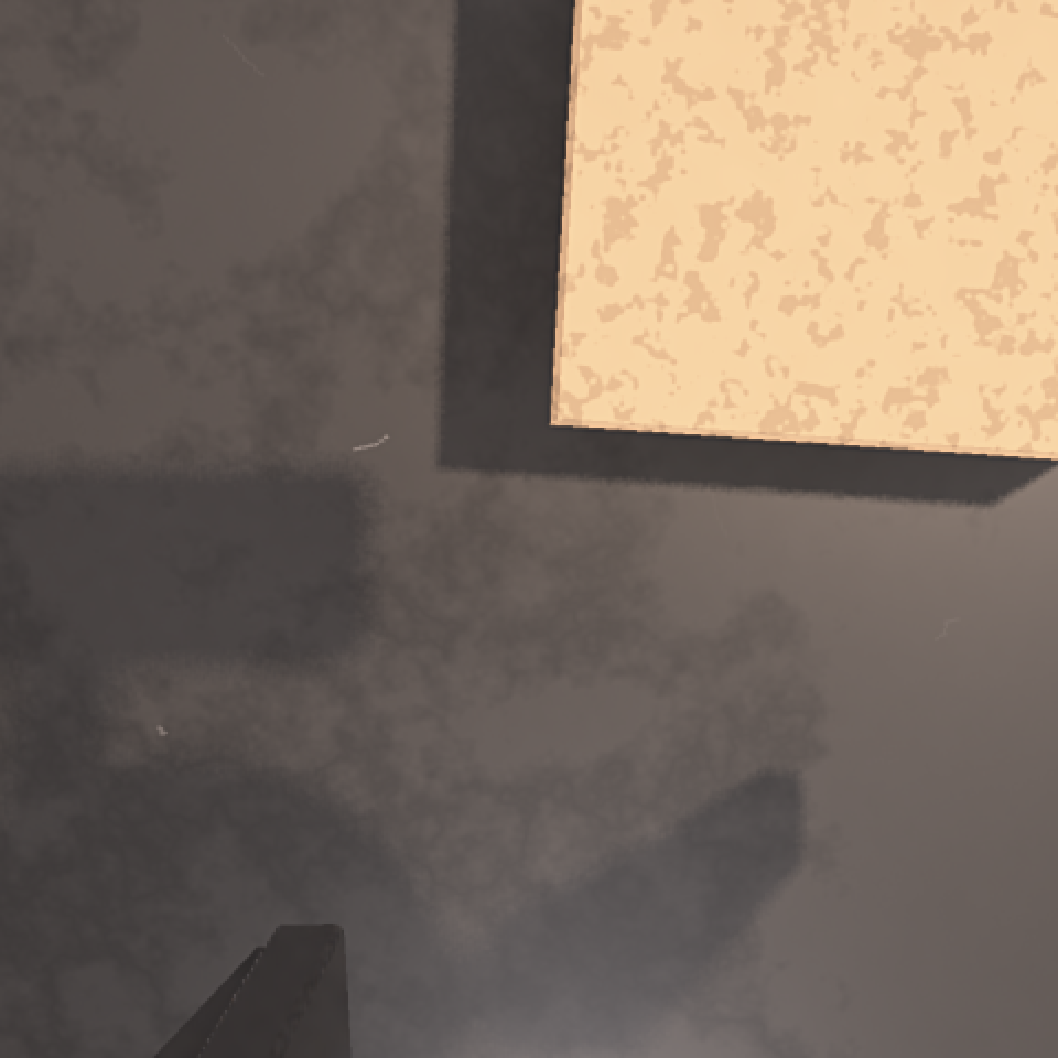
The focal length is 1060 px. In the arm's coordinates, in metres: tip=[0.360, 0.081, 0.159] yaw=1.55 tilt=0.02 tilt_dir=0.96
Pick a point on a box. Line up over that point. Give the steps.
Box: at (992, 223)
Spot straight below the gripper: (688, 722)
Gap right in the image ≈ 0.027 m
Gap up in the image ≈ 0.077 m
Image right, in the arm's axes = (cos(yaw), sin(yaw)) = (cos(1.55), sin(1.55)) = (0.021, 1.000)
Image up, in the arm's axes = (-sin(yaw), cos(yaw)) = (-1.000, 0.021)
Move = gap right · image right + gap up · image up = 0.027 · (0.021, 1.000) + 0.077 · (-1.000, 0.021) = (-0.076, 0.029) m
Target = tip + move = (0.360, 0.081) + (-0.076, 0.029) = (0.284, 0.110) m
Distance to move = √((-0.076)² + 0.029²) = 0.081 m
Already lined up (within 0.02 m)? 0.081 ≥ 0.02, so no
